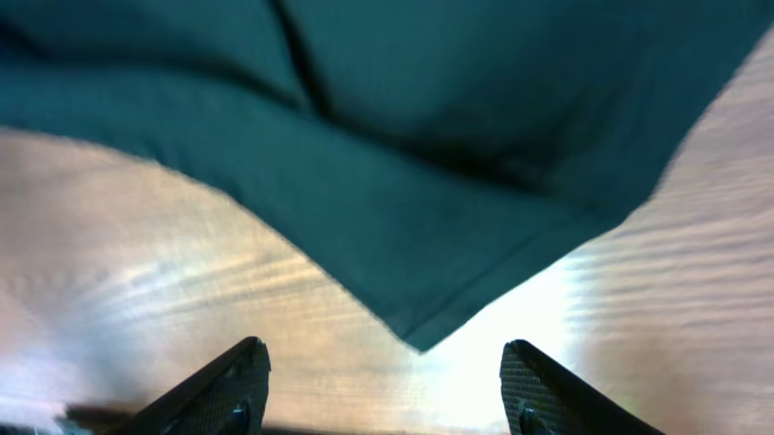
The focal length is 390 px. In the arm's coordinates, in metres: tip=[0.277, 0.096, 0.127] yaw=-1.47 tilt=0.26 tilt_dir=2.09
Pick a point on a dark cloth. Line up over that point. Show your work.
Dark cloth: at (442, 133)
Where the gripper would land: (446, 153)
Offset right in the picture ≈ -0.003 m
Offset up in the picture ≈ 0.010 m
Picture right, in the arm's axes = (cos(yaw), sin(yaw)) = (cos(-1.47), sin(-1.47)) = (0.101, -0.995)
Picture up, in the arm's axes = (-sin(yaw), cos(yaw)) = (0.995, 0.101)
Move = offset right × picture right + offset up × picture up = -0.003 × (0.101, -0.995) + 0.010 × (0.995, 0.101) = (0.010, 0.004) m
Goal = tip + move = (0.277, 0.096) + (0.010, 0.004) = (0.287, 0.100) m
Length of the move = √(0.010² + 0.004²) = 0.011 m
Lined up before the move (within 0.02 m)? 0.011 < 0.02, so yes
